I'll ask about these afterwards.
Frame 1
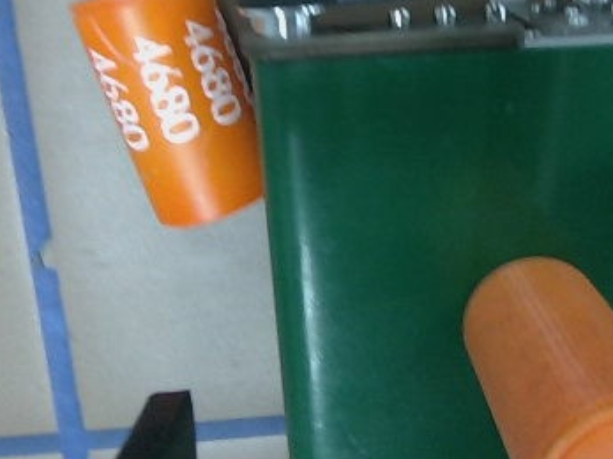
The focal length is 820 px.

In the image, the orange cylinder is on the right.
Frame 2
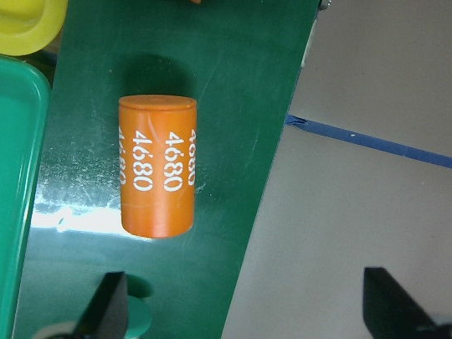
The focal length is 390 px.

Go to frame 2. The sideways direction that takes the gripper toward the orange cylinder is left.
